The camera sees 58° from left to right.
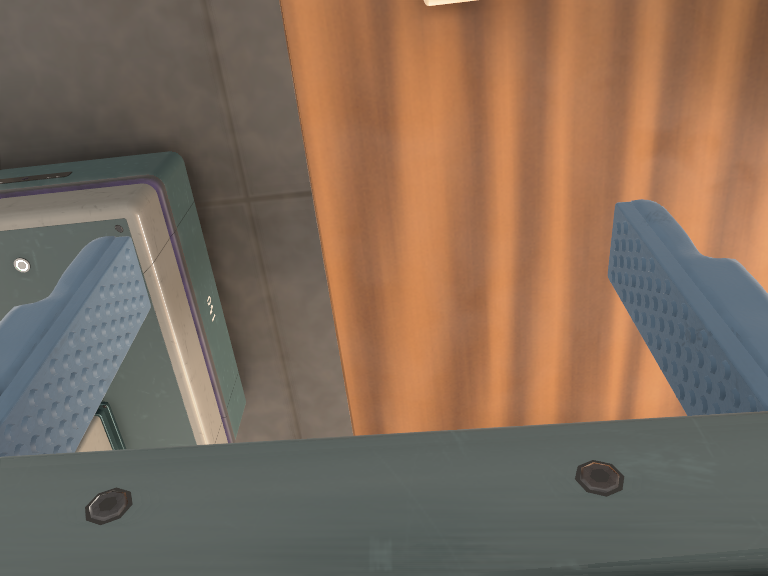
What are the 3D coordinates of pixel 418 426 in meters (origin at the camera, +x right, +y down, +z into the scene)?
(0.022, 0.087, 0.434)

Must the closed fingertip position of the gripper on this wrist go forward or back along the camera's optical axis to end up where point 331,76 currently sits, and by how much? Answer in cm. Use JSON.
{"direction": "forward", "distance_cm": 16.7}

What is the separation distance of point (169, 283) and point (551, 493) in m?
0.968

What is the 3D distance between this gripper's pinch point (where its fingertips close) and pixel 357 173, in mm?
197

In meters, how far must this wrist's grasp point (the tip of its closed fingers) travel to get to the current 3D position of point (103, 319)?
0.061

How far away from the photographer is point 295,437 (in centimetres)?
141.1

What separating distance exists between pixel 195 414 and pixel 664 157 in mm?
866

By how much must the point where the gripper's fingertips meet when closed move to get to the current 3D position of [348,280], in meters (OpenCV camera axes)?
(-0.017, 0.003, 0.220)

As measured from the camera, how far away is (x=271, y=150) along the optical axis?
112.0 cm

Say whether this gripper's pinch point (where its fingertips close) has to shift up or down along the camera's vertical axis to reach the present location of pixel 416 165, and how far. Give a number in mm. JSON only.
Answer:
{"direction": "up", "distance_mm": 55}

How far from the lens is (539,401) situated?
42.4 cm

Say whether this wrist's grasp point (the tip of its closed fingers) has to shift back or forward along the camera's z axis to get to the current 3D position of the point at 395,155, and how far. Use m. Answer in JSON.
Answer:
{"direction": "forward", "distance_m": 0.186}

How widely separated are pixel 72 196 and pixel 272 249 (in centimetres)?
35.4

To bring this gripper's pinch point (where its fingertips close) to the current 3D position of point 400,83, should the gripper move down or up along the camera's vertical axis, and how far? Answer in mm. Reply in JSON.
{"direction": "up", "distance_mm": 91}

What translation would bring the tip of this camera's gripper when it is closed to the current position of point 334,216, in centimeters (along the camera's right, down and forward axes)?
(-2.4, -3.0, 20.2)

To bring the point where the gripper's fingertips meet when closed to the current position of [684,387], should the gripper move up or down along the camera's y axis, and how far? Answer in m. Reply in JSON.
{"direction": "down", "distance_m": 0.025}

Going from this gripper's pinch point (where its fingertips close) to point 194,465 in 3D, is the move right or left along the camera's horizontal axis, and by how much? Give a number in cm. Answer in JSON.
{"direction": "left", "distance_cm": 1.8}

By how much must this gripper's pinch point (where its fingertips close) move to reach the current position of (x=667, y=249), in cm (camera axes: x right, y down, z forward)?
(5.8, 0.0, -2.8)

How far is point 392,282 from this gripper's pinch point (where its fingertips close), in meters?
0.221

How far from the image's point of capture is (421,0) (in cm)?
31.4
